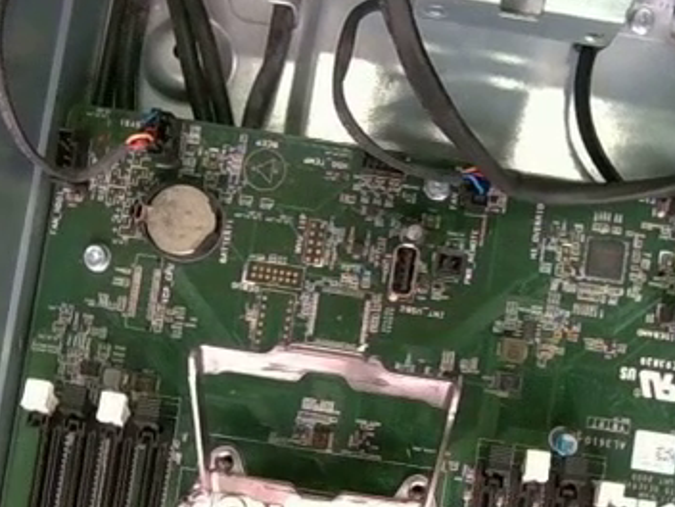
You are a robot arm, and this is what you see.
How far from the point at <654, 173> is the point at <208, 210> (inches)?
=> That's roughly 5.4 in.
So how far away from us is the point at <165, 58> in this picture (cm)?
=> Roughly 24.8 cm from the viewpoint.
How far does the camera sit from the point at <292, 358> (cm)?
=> The depth is 21.8 cm.
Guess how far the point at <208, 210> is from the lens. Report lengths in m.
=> Roughly 0.219 m.
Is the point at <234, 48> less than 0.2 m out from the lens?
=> no
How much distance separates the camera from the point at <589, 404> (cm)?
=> Roughly 21.2 cm.
